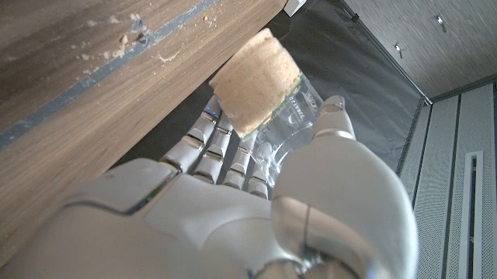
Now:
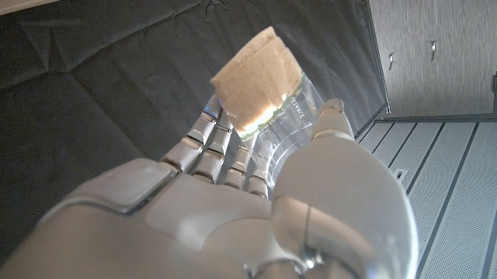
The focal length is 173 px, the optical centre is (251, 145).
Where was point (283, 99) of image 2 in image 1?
moved
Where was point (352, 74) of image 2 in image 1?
[373, 86]
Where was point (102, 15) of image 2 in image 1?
[151, 149]
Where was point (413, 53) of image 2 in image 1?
[420, 34]
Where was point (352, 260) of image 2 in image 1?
on the gripper
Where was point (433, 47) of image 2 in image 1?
[440, 20]
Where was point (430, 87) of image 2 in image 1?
[456, 55]
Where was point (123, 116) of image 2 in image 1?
hidden
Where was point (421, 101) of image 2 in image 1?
[453, 72]
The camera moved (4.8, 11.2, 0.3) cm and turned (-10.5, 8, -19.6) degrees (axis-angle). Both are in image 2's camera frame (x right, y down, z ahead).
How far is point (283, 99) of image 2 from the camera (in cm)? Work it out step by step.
Match in image 1: it moved, so can't triangulate
Depth ≈ 11.1 cm
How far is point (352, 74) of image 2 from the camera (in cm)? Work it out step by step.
Match in image 1: (373, 86)
Lens distortion: small
Corrected for the turn = (373, 86) rotated by (10.5, -8, 19.6) degrees = (363, 96)
Parallax in y = 96 − 74 = 22 px
Pixels from centre = 96 − 145 = -49 px
Depth = (focal length × move down − pixels from centre × move ahead) / parallax = (173 × 11.2 − (-49) × 0.3) / 22 = (1937.6 − (-14.7)) / 22 = 1952.3 / 22 = 88.7 cm
